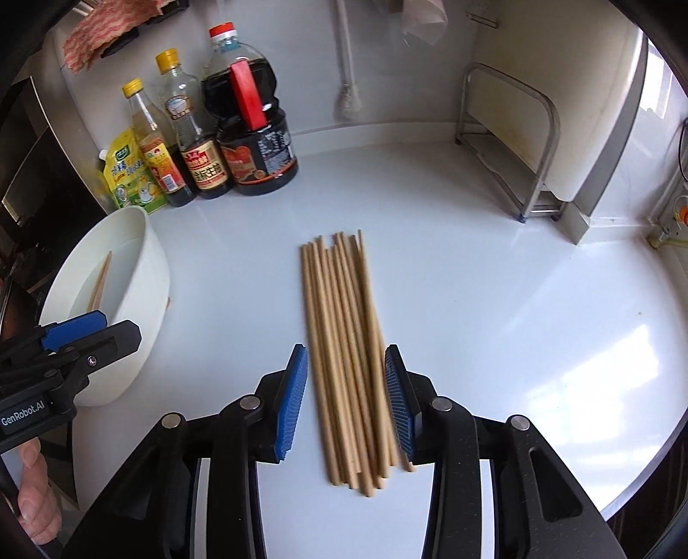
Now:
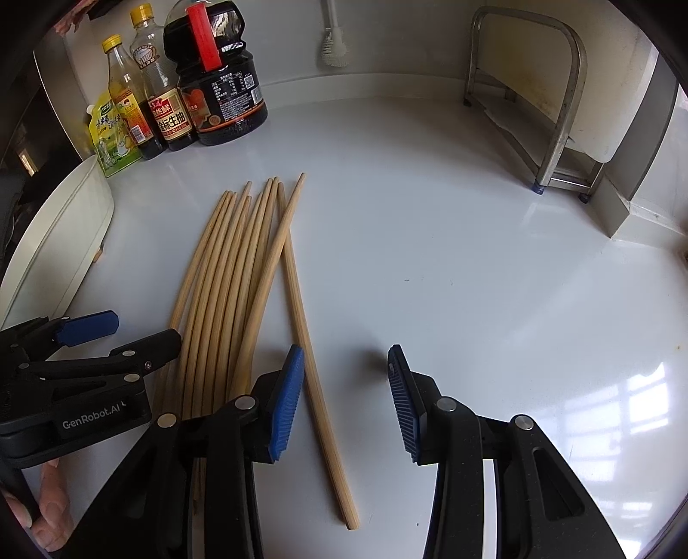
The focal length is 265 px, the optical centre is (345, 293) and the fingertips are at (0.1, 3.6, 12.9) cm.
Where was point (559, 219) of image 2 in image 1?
[537, 237]
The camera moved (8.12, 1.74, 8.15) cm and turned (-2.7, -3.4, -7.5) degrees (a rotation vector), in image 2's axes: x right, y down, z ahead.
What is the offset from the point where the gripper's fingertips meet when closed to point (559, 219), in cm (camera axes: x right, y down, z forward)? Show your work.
Same point in image 1: (537, 237)
Lens distortion: too large to triangulate
Estimated depth: about 16.7 cm
Right of the camera: about 18.5 cm
Down from the camera: about -6.4 cm
From the fingertips = (right, down, depth) - fingertips = (18.5, -6.4, 16.7) - (0.1, 3.6, 12.9) = (18.4, -10.0, 3.8) cm
Between the fingers? no
